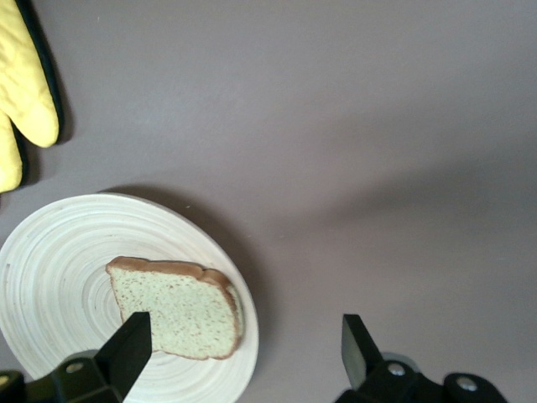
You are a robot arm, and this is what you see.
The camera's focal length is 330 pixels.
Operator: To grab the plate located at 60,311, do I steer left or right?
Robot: left
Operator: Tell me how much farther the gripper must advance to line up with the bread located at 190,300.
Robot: 15.6 cm
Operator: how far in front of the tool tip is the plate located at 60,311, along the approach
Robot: 21.2 cm
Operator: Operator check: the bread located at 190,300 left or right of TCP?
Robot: left
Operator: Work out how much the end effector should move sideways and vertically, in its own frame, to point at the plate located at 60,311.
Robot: 23.7 cm to the left and 9.4 cm down
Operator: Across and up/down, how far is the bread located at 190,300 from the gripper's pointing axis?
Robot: 6.8 cm to the left and 5.6 cm down
